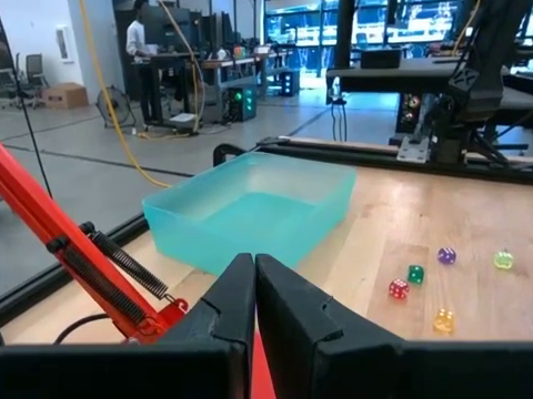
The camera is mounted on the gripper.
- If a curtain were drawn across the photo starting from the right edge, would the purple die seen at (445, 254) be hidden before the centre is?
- yes
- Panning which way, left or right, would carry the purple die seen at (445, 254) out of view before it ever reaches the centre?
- left
